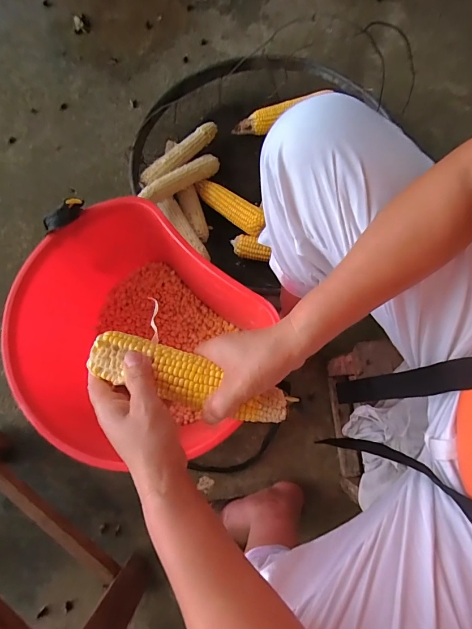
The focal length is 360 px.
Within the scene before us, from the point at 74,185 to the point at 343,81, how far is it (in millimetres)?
564

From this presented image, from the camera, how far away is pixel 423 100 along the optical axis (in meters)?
0.810

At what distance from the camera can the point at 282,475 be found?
63.6 centimetres

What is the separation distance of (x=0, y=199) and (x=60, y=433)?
0.540m

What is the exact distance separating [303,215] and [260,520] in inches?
16.36

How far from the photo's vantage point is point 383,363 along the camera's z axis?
1.662 feet

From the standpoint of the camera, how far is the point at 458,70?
0.847 metres

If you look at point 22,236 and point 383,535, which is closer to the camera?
point 383,535

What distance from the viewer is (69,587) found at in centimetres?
58.4

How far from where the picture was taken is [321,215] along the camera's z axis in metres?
0.363

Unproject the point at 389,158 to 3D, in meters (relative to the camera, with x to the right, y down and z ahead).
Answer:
(0.141, -0.144, 0.332)

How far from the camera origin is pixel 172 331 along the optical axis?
0.624m

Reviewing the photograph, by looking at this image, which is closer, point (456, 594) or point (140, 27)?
point (456, 594)

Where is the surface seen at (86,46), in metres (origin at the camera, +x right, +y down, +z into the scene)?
(-0.310, -0.557, 0.749)

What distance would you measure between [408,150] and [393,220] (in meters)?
0.096

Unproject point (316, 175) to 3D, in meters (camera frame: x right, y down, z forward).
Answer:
(0.075, -0.130, 0.336)

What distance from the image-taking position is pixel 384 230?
30.0 centimetres

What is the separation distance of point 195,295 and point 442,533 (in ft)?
1.530

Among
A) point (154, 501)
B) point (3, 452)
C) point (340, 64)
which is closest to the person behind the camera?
point (154, 501)

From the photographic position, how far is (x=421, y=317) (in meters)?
0.400

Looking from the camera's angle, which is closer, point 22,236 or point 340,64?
point 22,236

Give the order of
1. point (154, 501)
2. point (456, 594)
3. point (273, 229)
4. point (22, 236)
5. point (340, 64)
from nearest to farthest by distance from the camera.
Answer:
point (154, 501), point (456, 594), point (273, 229), point (22, 236), point (340, 64)

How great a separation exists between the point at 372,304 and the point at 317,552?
0.249 metres
